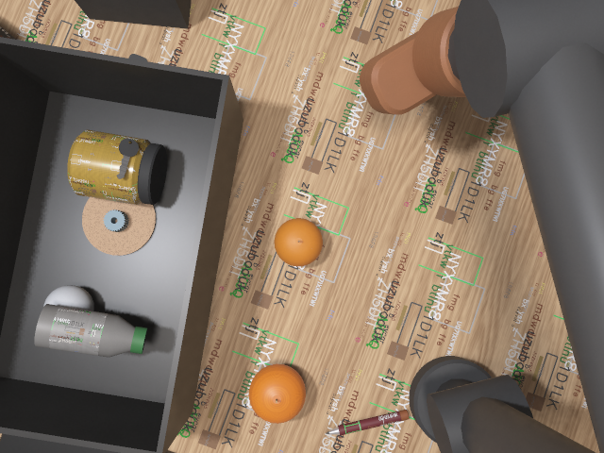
Question: Find the distance between the gear at pixel [112, 218] and the camera. In millimetres, please. Reply in plain English.
Answer: The scene depth at the gear at pixel [112, 218] is 690 millimeters.

Question: Can you tell how far the coaster at pixel [124, 239] is from the camera? In millimetres, please. Reply in plain English.
Answer: The coaster at pixel [124, 239] sits 703 millimeters from the camera.

Question: Compute the depth of the jar at pixel [104, 166] in camera coordinates. In millimetres, please. Reply in plain English.
Answer: The camera sees the jar at pixel [104, 166] at a depth of 631 millimeters.

Question: Which is the more distant of the marker at pixel [370, 423] and point [511, 399]? Reply in plain English.
Answer: Depth comparison of the marker at pixel [370, 423] and point [511, 399]: the farther is the marker at pixel [370, 423].

Question: In this picture, how far from the camera is point [525, 400]? In millimetres, please. Reply in plain English.
Answer: Point [525, 400] has a depth from the camera of 564 millimeters.

Question: Any idea how far the marker at pixel [370, 423] is from the jar at pixel [104, 166]? In millimetres, please. Reply in plain English.
Answer: The distance from the marker at pixel [370, 423] to the jar at pixel [104, 166] is 445 millimeters.

Question: Let me know the depth of point [85, 264]. In millimetres, please. Reply in plain English.
Answer: Looking through the camera, point [85, 264] is about 704 millimeters away.

